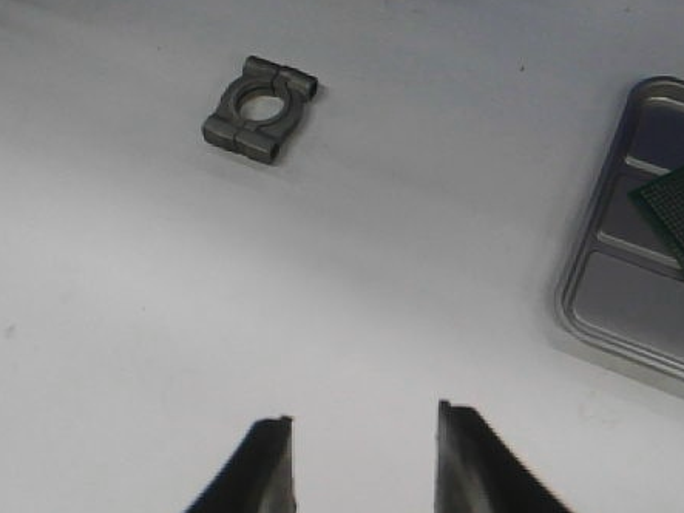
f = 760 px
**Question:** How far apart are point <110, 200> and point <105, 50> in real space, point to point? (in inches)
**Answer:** Somewhere around 3.7 in.

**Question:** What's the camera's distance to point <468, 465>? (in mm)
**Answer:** 93 mm from the camera.

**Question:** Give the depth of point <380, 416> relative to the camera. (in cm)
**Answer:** 31.6 cm or so.

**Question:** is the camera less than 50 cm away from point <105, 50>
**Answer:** yes

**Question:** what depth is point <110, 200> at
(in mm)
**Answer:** About 370 mm.

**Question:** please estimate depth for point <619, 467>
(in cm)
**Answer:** The camera is 30.3 cm from point <619, 467>.

